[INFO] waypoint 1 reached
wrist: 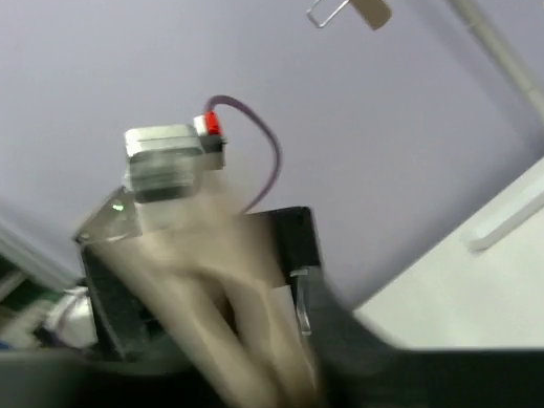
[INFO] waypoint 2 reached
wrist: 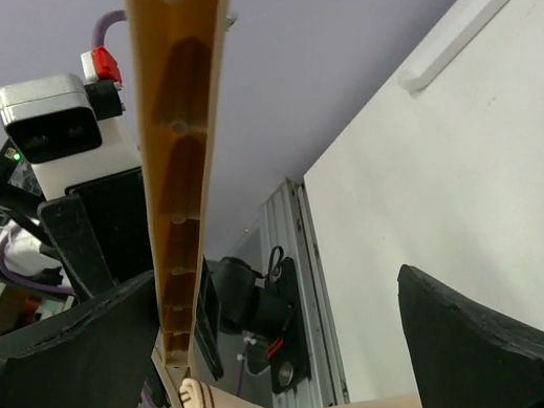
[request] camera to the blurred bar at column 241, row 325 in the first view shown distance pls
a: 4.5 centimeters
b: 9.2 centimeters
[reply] b
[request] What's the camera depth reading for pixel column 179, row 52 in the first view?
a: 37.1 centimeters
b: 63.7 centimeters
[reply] b
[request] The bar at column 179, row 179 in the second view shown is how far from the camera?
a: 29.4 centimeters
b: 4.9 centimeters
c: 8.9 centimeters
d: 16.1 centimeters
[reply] c
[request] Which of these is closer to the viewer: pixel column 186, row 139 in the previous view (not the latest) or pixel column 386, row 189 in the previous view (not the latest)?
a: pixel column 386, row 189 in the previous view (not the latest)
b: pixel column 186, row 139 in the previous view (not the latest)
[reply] b
